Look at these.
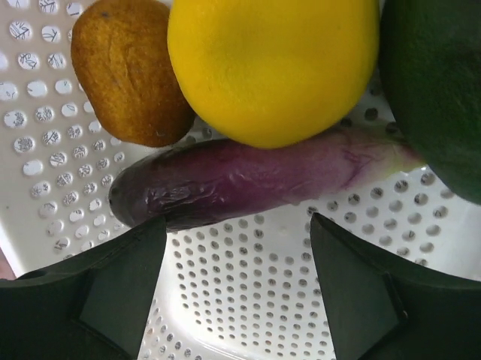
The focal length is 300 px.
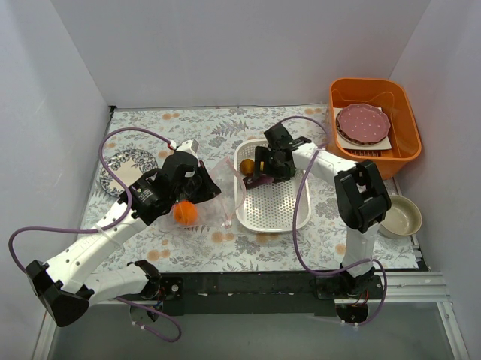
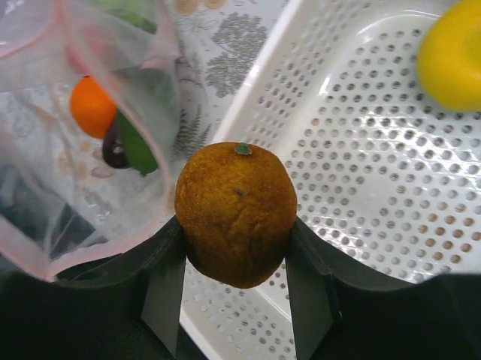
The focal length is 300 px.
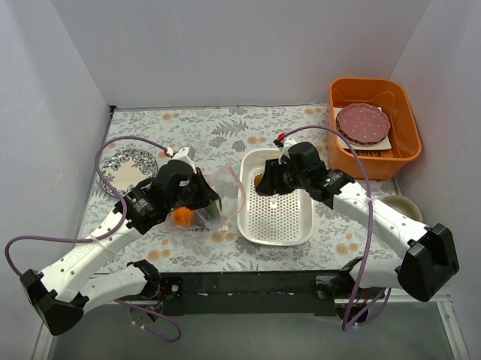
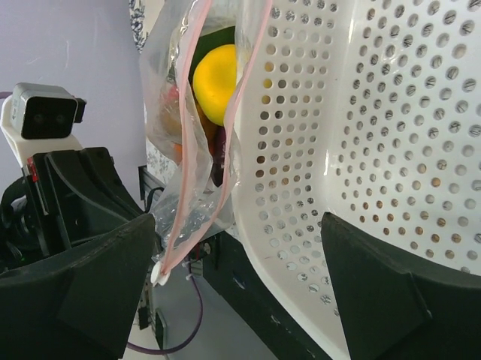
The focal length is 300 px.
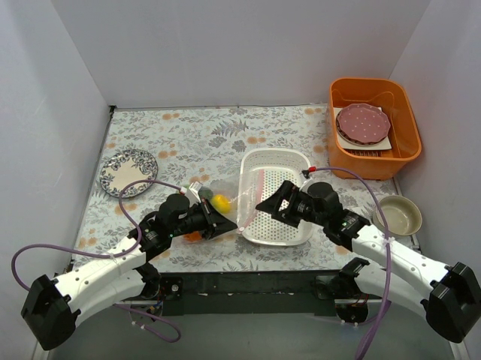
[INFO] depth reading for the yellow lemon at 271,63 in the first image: 8.9 cm
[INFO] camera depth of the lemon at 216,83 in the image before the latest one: 25.9 cm
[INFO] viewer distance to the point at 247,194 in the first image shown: 13.5 cm
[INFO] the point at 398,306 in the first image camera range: 6.7 cm
